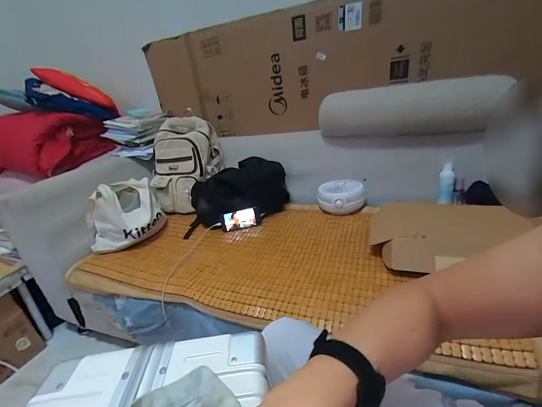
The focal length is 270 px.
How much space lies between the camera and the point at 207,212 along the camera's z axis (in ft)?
3.899

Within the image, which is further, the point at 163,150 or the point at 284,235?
the point at 163,150

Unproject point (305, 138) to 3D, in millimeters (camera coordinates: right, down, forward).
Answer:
(157, -292, 1227)

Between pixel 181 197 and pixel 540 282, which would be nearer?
pixel 540 282

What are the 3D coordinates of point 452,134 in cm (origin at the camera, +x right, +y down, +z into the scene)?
(74.9, -28.3, 111.3)

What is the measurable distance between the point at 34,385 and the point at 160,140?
3.763 ft

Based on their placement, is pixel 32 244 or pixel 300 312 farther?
pixel 32 244

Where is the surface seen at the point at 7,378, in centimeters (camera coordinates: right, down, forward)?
(-101.6, 67.4, 104.4)

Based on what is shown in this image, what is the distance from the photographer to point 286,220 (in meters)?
1.163

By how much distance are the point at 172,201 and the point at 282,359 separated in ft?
3.458

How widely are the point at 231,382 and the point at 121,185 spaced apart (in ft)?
3.827

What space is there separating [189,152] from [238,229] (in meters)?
0.453

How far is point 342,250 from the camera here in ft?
3.025

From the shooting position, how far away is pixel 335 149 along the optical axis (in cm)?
123.5

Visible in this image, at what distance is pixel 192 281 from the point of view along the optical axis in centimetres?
85.6

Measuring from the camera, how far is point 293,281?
80.8cm

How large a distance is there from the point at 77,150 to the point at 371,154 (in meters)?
1.509

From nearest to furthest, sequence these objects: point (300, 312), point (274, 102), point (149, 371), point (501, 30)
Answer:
1. point (149, 371)
2. point (300, 312)
3. point (501, 30)
4. point (274, 102)

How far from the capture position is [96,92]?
151.3 cm

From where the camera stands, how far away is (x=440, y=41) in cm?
102.4

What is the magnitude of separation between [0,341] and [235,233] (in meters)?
1.020

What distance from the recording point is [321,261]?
886 millimetres

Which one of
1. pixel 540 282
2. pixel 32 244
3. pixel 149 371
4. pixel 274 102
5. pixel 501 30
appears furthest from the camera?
pixel 274 102
